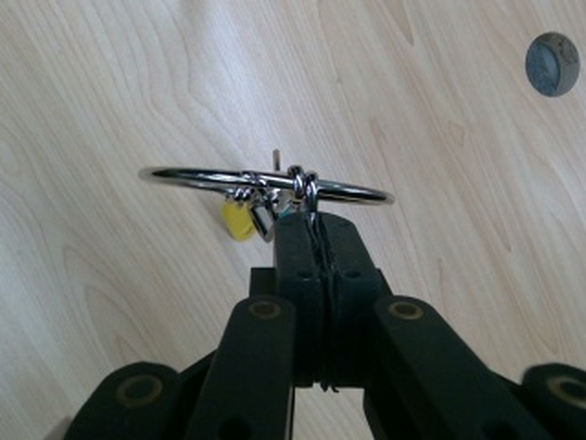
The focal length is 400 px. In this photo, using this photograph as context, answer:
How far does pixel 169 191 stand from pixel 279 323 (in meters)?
0.207

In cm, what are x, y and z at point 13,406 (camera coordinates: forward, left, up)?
(24.1, 17.6, -11.7)

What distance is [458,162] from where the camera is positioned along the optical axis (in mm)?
304

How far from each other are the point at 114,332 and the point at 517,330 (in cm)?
30.4

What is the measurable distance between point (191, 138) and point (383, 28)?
15.7 cm

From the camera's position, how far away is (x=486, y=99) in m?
0.306

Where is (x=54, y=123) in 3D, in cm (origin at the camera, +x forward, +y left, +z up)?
(23.8, 14.7, 5.9)

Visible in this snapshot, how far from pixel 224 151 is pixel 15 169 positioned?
128 mm

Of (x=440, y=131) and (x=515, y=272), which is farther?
(x=515, y=272)

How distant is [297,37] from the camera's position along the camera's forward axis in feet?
0.888

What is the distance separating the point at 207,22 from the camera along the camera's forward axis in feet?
0.843

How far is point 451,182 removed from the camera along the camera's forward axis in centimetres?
30.3

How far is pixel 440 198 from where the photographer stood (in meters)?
0.302

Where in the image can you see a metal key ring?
[266, 184]

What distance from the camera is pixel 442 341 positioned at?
63 millimetres

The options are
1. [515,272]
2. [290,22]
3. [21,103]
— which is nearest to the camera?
[21,103]

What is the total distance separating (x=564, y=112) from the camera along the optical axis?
32.4 centimetres

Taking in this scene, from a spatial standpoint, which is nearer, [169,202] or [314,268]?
[314,268]
